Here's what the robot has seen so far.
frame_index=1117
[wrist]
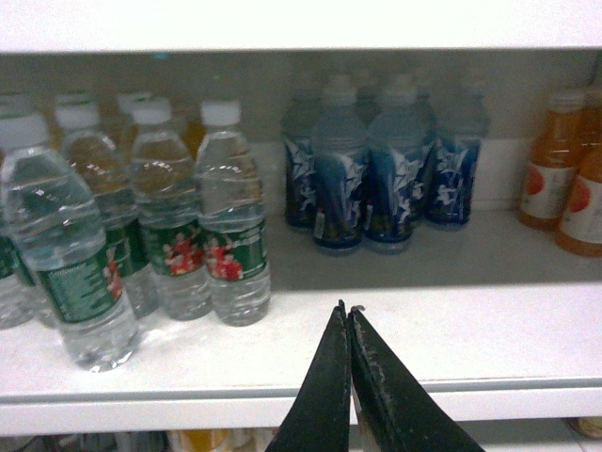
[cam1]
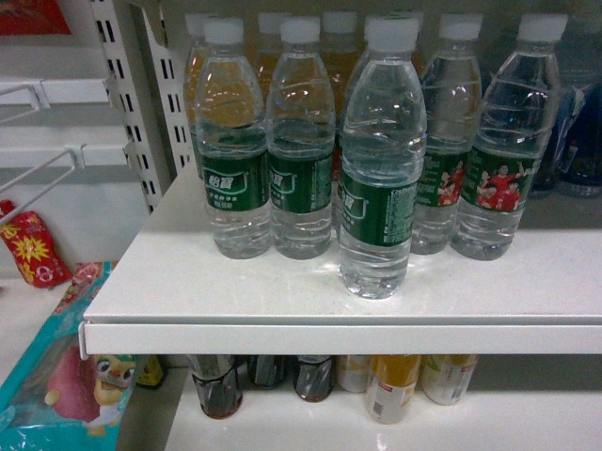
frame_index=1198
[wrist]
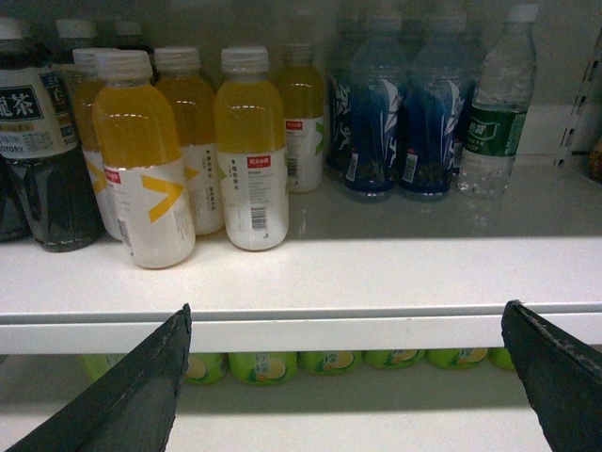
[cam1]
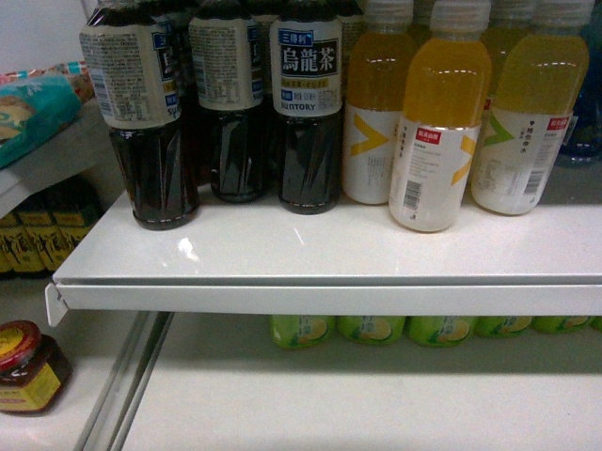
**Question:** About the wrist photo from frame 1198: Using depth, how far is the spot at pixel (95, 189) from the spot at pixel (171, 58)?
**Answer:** roughly 151 mm

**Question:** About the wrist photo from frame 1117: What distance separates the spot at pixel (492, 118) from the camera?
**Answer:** roughly 564 mm

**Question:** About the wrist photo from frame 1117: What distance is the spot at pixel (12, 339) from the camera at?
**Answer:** roughly 384 mm

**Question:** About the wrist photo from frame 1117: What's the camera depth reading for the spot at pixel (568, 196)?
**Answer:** roughly 528 mm

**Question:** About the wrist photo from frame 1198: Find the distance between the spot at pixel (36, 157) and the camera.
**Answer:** roughly 339 mm

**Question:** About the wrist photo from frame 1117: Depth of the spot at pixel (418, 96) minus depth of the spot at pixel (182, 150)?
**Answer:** roughly 142 mm

